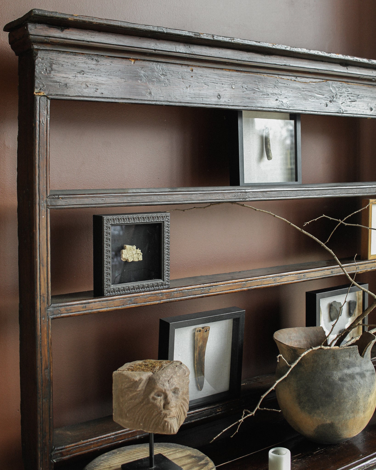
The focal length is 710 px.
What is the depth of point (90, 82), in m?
1.496
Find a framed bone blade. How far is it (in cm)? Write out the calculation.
Location: (206, 351)
Edge pixels: (192, 313), (224, 399)
Span in pixels = √((224 − 192)² + (399 − 313)²) = 92 px
True span ≈ 22.8 cm
Distance = focal length × true span ÷ span in pixels = 710 × 22.8 ÷ 92 = 176.0 cm
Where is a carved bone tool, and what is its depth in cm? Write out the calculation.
Location: (200, 354)
Edge pixels: (199, 389), (202, 326)
Span in pixels = √((202 − 199)² + (389 − 326)²) = 63 px
True span ≈ 15.7 cm
Distance = focal length × true span ÷ span in pixels = 710 × 15.7 ÷ 63 = 176.9 cm
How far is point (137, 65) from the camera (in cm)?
154.0
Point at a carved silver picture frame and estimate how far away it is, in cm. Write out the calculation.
Location: (138, 263)
Edge pixels: (108, 295), (152, 212)
Span in pixels = √((152 − 108)² + (295 − 212)²) = 94 px
True span ≈ 21.0 cm
Distance = focal length × true span ÷ span in pixels = 710 × 21.0 ÷ 94 = 158.6 cm
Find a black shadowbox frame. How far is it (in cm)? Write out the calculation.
Location: (202, 321)
Edge pixels: (181, 315), (240, 386)
Span in pixels = √((240 − 181)² + (386 − 315)²) = 92 px
True span ≈ 22.9 cm
Distance = focal length × true span ÷ span in pixels = 710 × 22.9 ÷ 92 = 176.7 cm
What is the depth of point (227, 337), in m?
1.791
